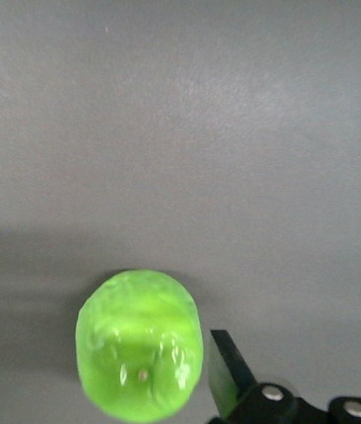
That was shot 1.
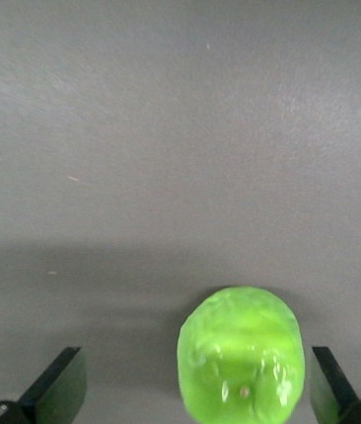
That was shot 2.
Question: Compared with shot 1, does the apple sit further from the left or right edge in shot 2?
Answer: left

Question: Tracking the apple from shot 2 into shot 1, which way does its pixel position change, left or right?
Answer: left

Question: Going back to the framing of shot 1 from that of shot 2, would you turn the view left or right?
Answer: right

